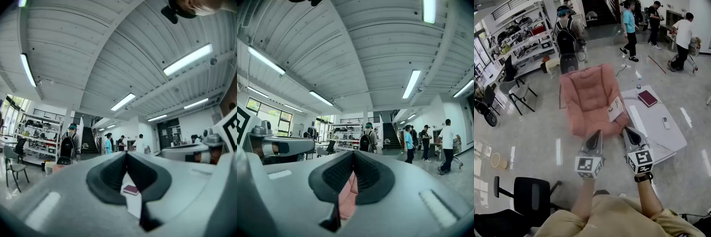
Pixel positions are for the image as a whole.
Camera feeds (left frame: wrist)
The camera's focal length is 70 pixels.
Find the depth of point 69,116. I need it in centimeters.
297.3 cm
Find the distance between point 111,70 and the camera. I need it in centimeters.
156.5 cm
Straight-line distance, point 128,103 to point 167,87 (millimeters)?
1655 mm
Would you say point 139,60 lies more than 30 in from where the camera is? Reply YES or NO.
YES
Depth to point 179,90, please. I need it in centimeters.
194.2 cm
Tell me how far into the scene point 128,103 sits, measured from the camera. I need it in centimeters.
301.4 cm
